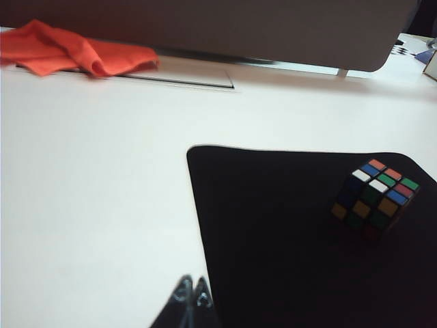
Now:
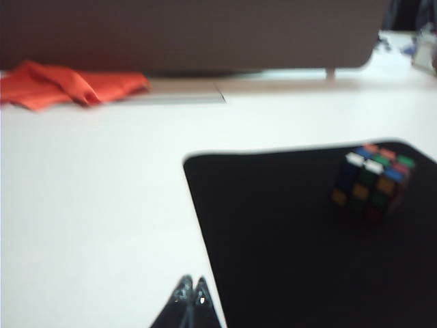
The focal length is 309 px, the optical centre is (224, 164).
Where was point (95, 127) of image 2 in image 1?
[101, 102]
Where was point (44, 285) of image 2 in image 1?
[41, 269]
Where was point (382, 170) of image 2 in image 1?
[386, 192]
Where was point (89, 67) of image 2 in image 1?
[98, 35]
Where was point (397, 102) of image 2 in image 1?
[405, 112]
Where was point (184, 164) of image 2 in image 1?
[187, 153]
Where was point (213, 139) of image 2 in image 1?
[219, 130]
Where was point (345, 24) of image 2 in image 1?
[365, 25]
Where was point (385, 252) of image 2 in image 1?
[376, 272]
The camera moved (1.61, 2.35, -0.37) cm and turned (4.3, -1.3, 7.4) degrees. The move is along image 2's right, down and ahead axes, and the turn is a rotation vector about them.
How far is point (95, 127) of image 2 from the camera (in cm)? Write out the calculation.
Same point in image 1: (101, 102)
Lens distortion: small
Without the rotation = (101, 102) rotated by (-4.3, 1.3, -7.4) degrees = (105, 142)
Disparity in y = 142 − 127 = 15 px
Pixels from centre = 142 − 164 = -22 px
Depth = (focal length × move down − pixels from centre × move ahead) / disparity = (309 × 2.35 − (-22) × (-0.37)) / 15 = (726.15 − 8.14) / 15 = 718.01 / 15 = 47.9 cm
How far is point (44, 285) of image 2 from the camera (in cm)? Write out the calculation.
Same point in image 1: (41, 269)
Lens distortion: small
Without the rotation = (41, 269) rotated by (-4.3, 1.3, -7.4) degrees = (61, 317)
Disparity in y = 317 − 285 = 32 px
Pixels from centre = 317 − 164 = 153 px
Depth = (focal length × move down − pixels from centre × move ahead) / disparity = (309 × 2.35 − 153 × (-0.37)) / 32 = (726.15 − (-56.61)) / 32 = 782.76 / 32 = 24.5 cm
